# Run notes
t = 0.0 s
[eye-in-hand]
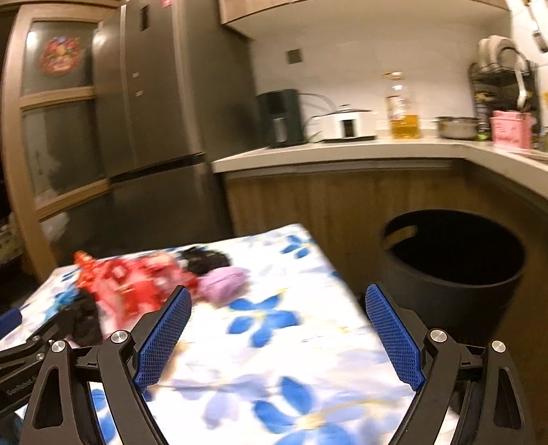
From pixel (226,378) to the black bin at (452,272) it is 40 centimeters.
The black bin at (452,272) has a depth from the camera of 35 centimeters.
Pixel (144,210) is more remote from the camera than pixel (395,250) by 72 centimeters.
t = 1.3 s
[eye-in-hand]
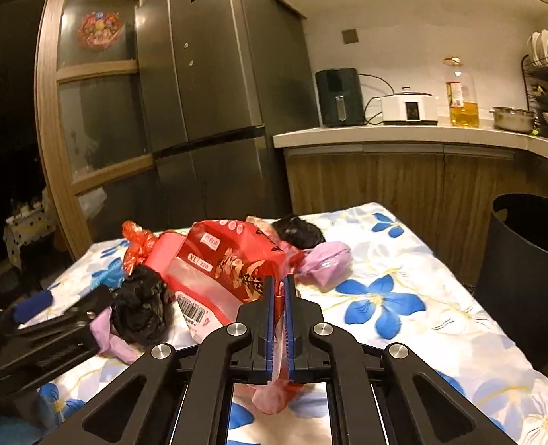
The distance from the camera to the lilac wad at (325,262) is 26 centimeters.
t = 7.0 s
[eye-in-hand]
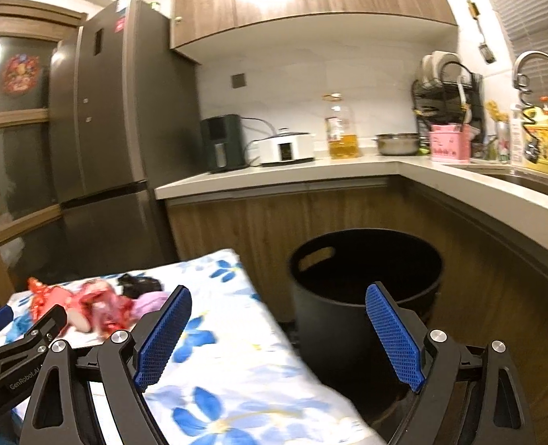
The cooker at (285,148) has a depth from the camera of 106 centimeters.
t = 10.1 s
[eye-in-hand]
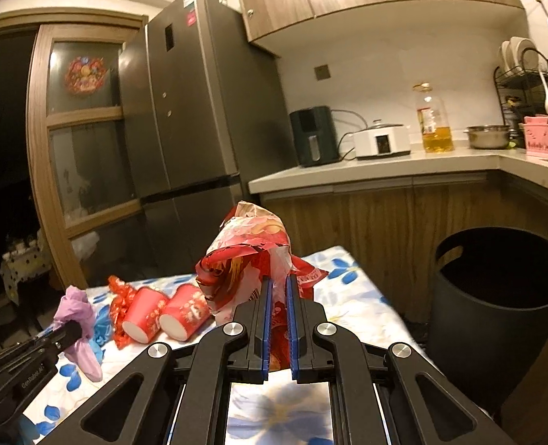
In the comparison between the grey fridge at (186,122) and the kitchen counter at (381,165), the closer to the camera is the kitchen counter.
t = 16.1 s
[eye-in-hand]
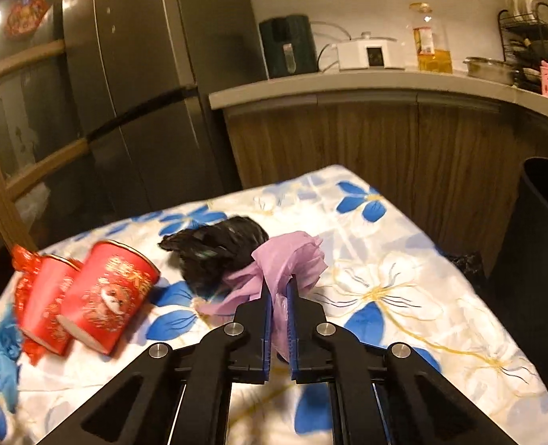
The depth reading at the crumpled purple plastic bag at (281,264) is 12 centimeters.
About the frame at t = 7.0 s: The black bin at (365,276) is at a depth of 42 centimeters.
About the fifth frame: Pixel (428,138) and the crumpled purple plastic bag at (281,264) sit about 69 centimeters from each other.
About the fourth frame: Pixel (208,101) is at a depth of 83 centimeters.
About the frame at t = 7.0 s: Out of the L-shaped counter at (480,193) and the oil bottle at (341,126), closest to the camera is the L-shaped counter.
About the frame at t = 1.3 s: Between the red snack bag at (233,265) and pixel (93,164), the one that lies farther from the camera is pixel (93,164).
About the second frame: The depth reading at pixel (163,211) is 133 centimeters.
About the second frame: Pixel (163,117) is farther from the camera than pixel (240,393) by 87 centimeters.
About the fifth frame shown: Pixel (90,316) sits 12 centimeters from the camera.
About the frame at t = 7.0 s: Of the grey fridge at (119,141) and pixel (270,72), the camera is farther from pixel (270,72).
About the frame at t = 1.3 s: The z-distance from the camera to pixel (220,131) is 89 centimeters.
